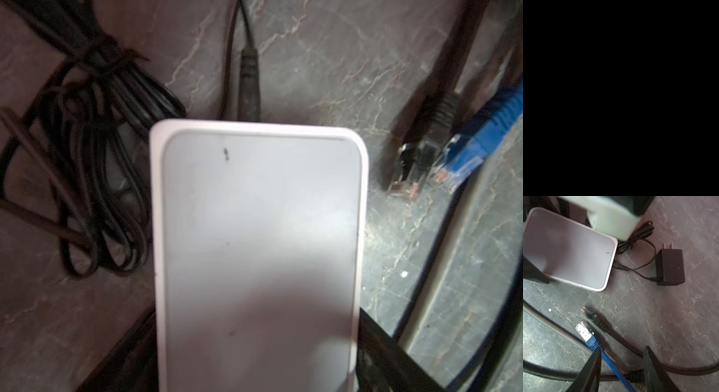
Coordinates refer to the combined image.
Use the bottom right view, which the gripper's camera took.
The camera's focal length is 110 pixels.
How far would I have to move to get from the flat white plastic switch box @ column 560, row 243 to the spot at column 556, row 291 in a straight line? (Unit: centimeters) I'd say 5.6 cm.
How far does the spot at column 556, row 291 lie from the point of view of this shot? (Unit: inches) Close to 5.6 in.
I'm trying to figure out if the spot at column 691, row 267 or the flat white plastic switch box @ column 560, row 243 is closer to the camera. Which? The nearer one is the flat white plastic switch box @ column 560, row 243.
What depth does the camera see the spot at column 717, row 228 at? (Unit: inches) Roughly 9.5 in.
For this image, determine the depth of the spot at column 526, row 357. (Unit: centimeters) About 12.5 cm from the camera.
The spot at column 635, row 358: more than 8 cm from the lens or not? yes
